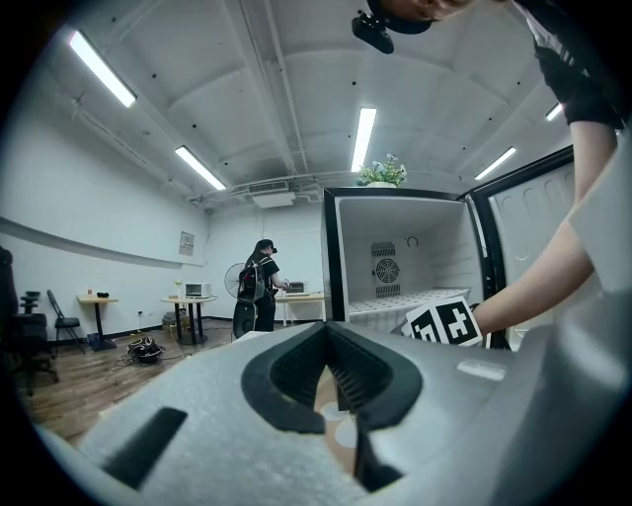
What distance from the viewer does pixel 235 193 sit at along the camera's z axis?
3156 millimetres

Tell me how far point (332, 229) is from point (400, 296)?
32.7cm

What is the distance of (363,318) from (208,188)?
418.8 cm

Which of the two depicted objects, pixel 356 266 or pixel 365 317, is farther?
pixel 356 266

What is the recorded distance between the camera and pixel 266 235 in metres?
3.570

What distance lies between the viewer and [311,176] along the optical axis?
278.9 cm

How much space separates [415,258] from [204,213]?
192.43 inches

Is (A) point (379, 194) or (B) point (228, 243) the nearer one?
(A) point (379, 194)

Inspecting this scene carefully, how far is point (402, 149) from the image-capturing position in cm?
275.0

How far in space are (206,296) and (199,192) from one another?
2.495m

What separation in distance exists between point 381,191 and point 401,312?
272mm

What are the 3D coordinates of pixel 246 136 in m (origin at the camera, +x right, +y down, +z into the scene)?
(-1.287, -2.030, 2.103)

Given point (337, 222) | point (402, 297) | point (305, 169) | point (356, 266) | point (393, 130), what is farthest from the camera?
point (305, 169)

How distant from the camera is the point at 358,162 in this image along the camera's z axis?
216.2 centimetres

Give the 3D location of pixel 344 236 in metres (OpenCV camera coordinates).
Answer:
(0.082, -0.048, 0.484)

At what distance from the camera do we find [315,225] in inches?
138.63

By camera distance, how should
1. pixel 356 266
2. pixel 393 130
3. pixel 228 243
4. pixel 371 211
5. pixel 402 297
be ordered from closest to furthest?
pixel 371 211 < pixel 402 297 < pixel 356 266 < pixel 393 130 < pixel 228 243

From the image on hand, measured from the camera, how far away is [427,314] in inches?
6.10

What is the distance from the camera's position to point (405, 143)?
8.447ft

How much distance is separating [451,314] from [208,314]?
4732 mm

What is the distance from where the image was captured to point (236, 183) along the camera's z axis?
3258 millimetres

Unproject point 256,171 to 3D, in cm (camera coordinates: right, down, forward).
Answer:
(-142.2, -181.1, 299.5)
